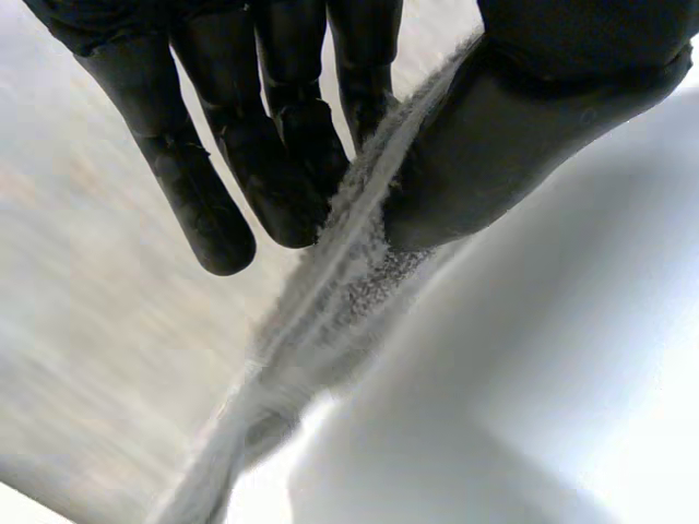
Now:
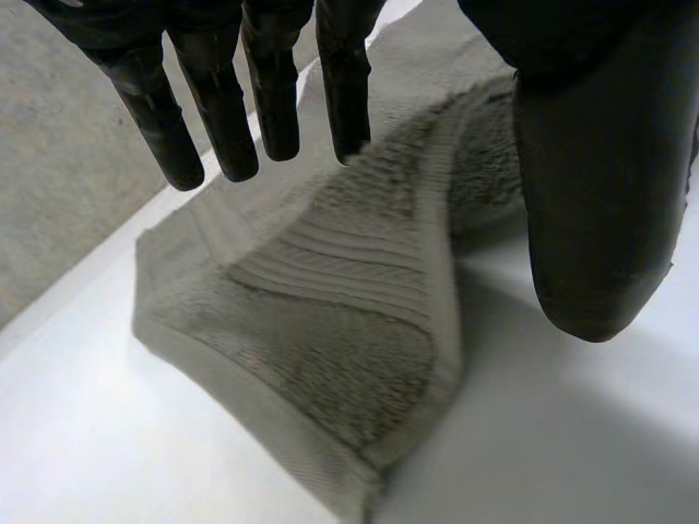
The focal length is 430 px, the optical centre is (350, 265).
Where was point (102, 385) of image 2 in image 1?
out of view
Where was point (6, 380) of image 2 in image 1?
out of view
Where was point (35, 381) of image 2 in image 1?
out of view
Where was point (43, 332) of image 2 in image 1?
out of view
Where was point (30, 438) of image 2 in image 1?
out of view
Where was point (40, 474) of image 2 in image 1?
out of view
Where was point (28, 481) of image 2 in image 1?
out of view
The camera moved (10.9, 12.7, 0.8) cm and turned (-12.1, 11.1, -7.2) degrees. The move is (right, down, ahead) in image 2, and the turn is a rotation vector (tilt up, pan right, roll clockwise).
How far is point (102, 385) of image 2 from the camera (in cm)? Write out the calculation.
In image 1: out of view, so can't triangulate
Depth: about 28.3 cm
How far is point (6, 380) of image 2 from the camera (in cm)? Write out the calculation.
In image 1: out of view, so can't triangulate
Depth: about 40.9 cm
